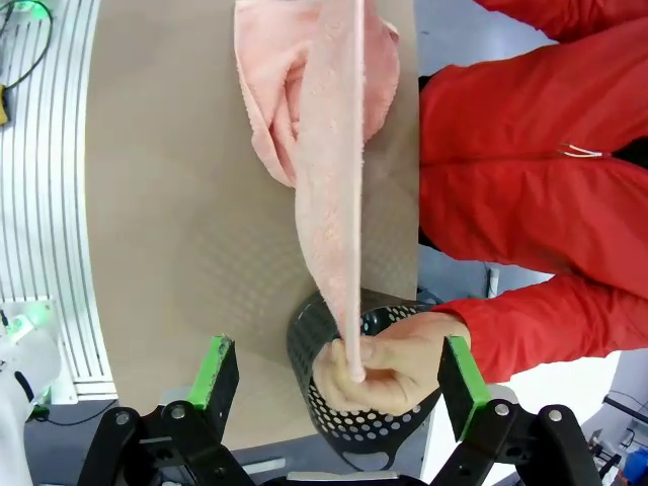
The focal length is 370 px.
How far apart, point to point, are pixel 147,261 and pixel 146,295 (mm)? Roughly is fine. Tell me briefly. Roughly 55 mm.
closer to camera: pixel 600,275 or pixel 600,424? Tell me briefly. Pixel 600,275, it seems.
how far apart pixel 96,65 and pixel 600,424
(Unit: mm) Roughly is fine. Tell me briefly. Roughly 5448 mm in a straight line.
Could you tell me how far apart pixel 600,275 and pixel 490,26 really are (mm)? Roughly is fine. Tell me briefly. I get 2025 mm.
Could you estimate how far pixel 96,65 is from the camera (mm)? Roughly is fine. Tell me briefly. Around 449 mm.
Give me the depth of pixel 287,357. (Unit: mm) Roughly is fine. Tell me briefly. The depth is 650 mm.
